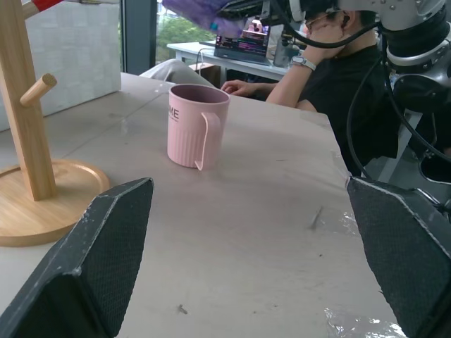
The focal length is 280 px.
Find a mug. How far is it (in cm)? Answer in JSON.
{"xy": [197, 125], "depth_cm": 33.9}
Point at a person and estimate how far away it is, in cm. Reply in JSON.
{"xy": [331, 77], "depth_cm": 82.0}
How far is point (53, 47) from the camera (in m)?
0.44
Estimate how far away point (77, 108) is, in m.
0.51
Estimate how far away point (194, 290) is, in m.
0.22
